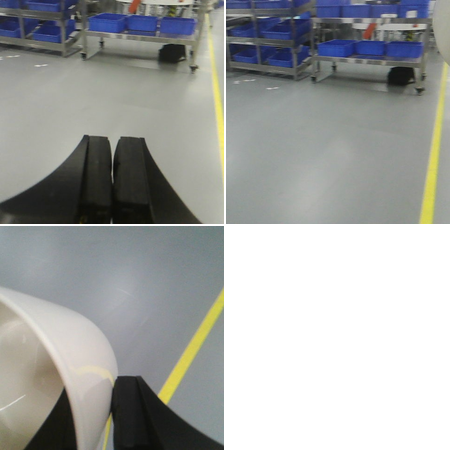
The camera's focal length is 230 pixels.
the point at (83, 332) distance to camera (centimeters)	11.5
sensor-to-point at (39, 347) distance (centimeters)	17.2
extra depth of the white bin @ (25, 380) over the point at (153, 435) (centimeters)	9.8
less depth (the point at (39, 401) vs the point at (67, 365))	point at (67, 365)
